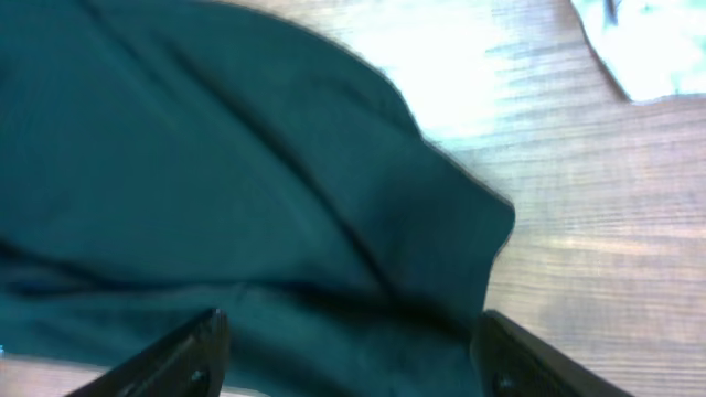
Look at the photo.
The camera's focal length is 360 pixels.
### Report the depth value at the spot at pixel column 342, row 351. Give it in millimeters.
253 mm, roughly.

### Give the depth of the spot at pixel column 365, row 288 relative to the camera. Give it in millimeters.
The camera is 253 mm from the spot at pixel column 365, row 288.

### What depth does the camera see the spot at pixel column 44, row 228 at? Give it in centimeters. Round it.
About 30 cm from the camera.

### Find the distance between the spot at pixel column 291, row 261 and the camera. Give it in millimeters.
It's 263 mm away.

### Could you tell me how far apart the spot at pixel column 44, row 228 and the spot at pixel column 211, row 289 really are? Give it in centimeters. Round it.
That's roughly 16 cm.

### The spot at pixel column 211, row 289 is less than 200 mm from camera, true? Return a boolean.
false

